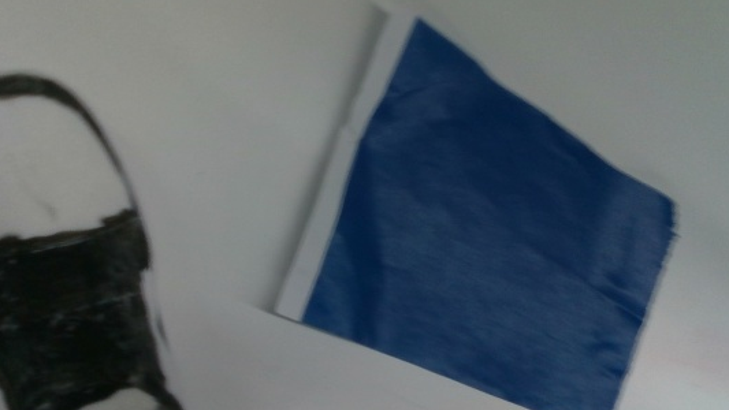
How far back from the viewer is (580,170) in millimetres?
275

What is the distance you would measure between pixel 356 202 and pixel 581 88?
0.116m

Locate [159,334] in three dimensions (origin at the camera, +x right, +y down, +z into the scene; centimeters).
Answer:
(-6.8, 4.3, 20.4)

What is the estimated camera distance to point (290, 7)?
0.680 ft

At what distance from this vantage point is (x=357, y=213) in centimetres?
22.7

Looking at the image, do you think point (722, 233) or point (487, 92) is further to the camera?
point (722, 233)

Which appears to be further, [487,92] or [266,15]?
[487,92]

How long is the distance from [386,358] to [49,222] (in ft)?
0.448

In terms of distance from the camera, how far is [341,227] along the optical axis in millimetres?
225

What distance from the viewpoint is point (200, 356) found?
21.5 centimetres

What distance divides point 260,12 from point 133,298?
0.327ft

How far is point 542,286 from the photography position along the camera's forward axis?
0.272 metres

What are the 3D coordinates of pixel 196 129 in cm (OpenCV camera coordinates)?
(-5.5, -2.5, 20.1)

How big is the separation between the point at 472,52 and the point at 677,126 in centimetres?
11.8

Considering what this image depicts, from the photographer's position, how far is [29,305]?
0.163m

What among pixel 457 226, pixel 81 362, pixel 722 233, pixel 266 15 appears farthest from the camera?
pixel 722 233

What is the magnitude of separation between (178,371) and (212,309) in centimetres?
2.4

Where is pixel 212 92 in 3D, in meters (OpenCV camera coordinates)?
(-0.050, -0.037, 0.201)

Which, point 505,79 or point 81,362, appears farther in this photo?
point 505,79

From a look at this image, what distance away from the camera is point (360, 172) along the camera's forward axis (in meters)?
0.225

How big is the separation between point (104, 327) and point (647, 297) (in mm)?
247

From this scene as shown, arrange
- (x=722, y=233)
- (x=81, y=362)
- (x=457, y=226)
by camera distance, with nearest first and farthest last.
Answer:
(x=81, y=362) < (x=457, y=226) < (x=722, y=233)

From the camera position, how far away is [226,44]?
201 mm
